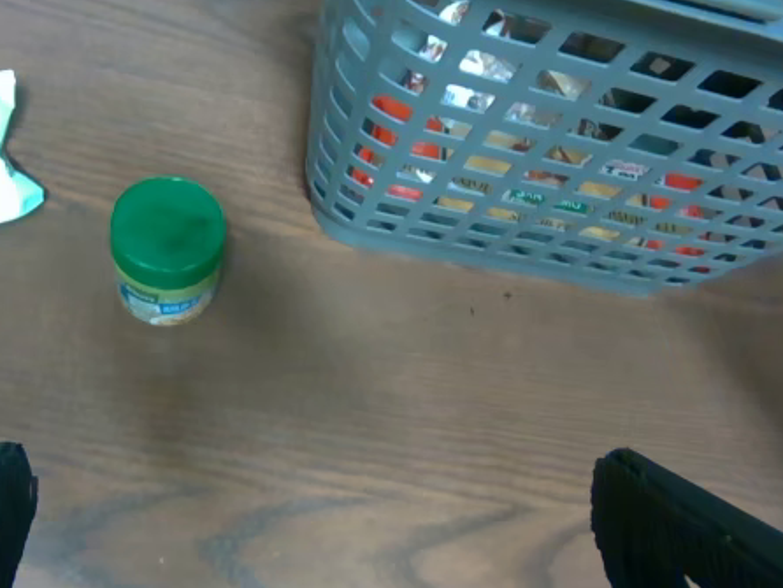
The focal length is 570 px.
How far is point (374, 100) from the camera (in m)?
0.30
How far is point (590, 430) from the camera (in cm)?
42.7
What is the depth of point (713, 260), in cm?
42.1
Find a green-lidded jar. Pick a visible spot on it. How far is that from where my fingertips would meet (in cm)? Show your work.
Where the fingertips would meet: pixel (308, 478), depth: about 9.5 cm
Green-lidded jar: pixel (167, 216), depth: about 33.1 cm
Ahead = object depth - fingertip depth = 33.1 - 9.5 = 23.6 cm
Right of the fingertips: about -8.4 cm
Down from the fingertips: about -6.9 cm
Total distance = sqrt(ahead^2 + right^2 + down^2) = sqrt(23.6^2 + (-8.4)^2 + (-6.9)^2) = 26.0 cm
